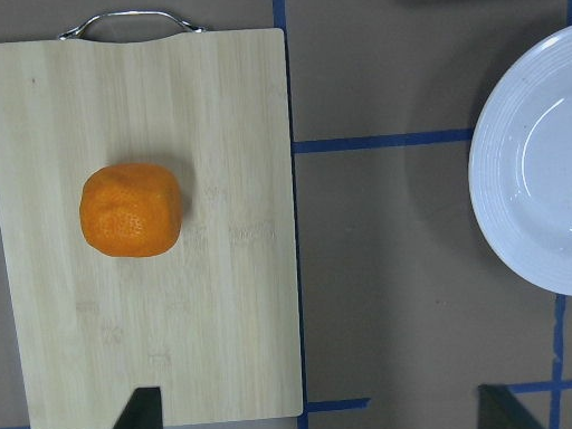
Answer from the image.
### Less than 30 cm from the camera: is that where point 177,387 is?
No.

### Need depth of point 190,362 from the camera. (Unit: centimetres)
45 cm.

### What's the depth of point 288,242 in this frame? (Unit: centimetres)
44 cm.

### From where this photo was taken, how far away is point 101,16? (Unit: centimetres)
39 cm.

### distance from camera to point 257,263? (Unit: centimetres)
44 cm.

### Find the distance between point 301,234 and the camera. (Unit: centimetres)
44 cm.

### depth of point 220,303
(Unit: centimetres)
44 cm.

